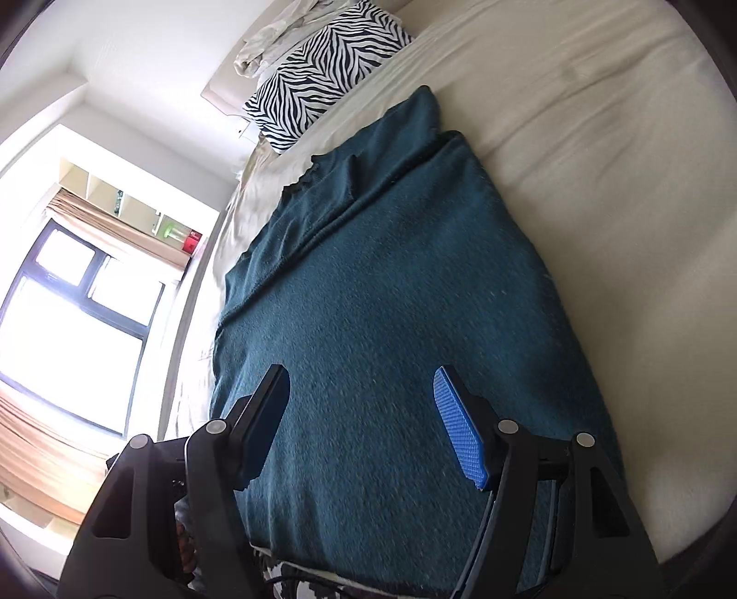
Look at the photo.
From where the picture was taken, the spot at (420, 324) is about 17.5 centimeters away.
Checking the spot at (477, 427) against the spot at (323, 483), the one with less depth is the spot at (477, 427).
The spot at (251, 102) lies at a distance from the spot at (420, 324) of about 101.2 centimeters.
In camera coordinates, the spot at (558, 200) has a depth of 13.6 centimeters.
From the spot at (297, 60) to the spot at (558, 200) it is 91.6 centimeters.
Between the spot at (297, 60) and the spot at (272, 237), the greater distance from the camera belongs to the spot at (297, 60).
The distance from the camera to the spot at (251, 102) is 77.3 centimeters.
